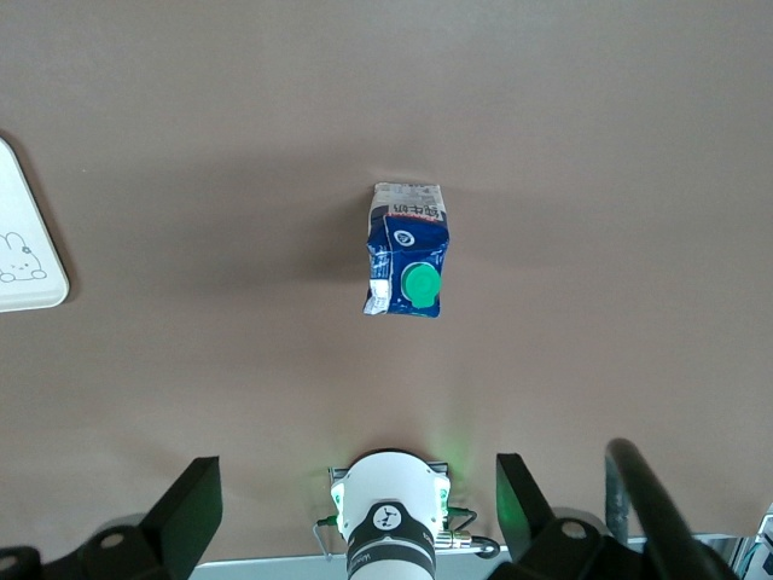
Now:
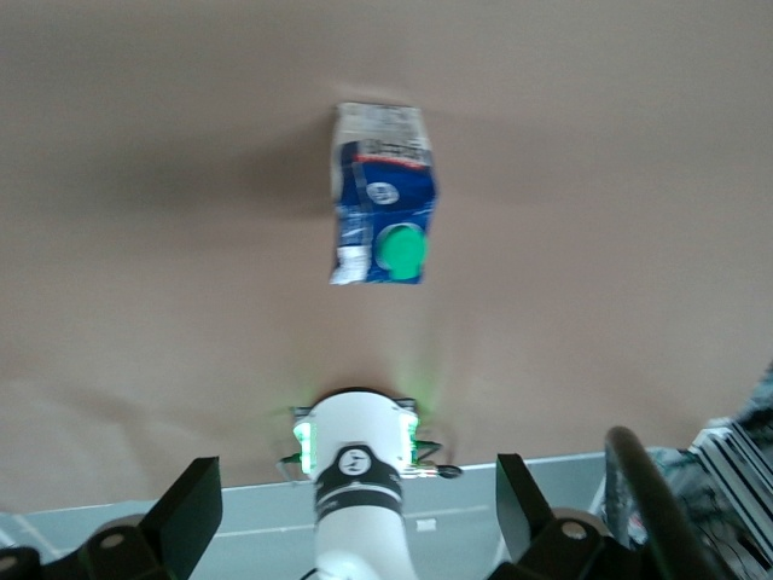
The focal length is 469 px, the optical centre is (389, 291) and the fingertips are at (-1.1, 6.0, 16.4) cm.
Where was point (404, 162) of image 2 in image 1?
[423, 217]
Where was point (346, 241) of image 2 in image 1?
[373, 274]
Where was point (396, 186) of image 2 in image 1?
[416, 233]
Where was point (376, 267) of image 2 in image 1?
[399, 297]
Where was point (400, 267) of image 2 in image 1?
[420, 297]
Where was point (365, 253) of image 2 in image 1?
[390, 285]
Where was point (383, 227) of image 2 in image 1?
[405, 265]
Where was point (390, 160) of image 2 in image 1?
[412, 215]
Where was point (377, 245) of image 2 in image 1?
[400, 280]
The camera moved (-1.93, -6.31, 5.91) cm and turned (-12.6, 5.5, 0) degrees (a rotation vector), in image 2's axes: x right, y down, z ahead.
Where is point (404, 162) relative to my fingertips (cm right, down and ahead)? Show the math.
In image 1: (423, 217)
Lens distortion: small
With the camera's turn undone = (423, 217) rotated by (12.6, -5.5, 0) degrees = (378, 106)
Shift in y = 106 - 162 = -56 px
Pixels from centre = 106 - 291 = -185 px
Depth = (focal length × move down - pixels from centre × move ahead) / shift = (469 × (-6.31) - (-185) × 5.91) / (-56) = (-2959.39 - (-1093.35)) / (-56) = -1866.04 / (-56) = 33.3 cm
Right of the camera = (x - centre x) × depth / focal length = (404 - 389) × 33.3 / 469 = 1.1 cm
Down from the camera = (y - centre y) × depth / focal length = (162 - 291) × 33.3 / 469 = -9.2 cm
Offset = (right, down, depth) - fingertips = (1.1, -9.2, 33.3) - (-1.1, 6.0, 16.4) = (2.2, -15.2, 16.9) cm
If I closed now, would that point be between the fingertips? no
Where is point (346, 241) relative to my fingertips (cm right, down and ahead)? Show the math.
In image 1: (373, 274)
Lens distortion: small
With the camera's turn undone = (373, 274) rotated by (12.6, -5.5, 0) degrees = (326, 168)
Shift in y = 168 - 241 = -73 px
Pixels from centre = 168 - 291 = -123 px
Depth = (focal length × move down - pixels from centre × move ahead) / shift = (469 × (-6.31) - (-123) × 5.91) / (-73) = (-2959.39 - (-726.93)) / (-73) = -2232.46 / (-73) = 30.6 cm
Right of the camera = (x - centre x) × depth / focal length = (346 - 389) × 30.6 / 469 = -2.8 cm
Down from the camera = (y - centre y) × depth / focal length = (241 - 291) × 30.6 / 469 = -3.3 cm
Offset = (right, down, depth) - fingertips = (-2.8, -3.3, 30.6) - (-1.1, 6.0, 16.4) = (-1.7, -9.3, 14.2) cm
If I closed now, would that point be between the fingertips? no
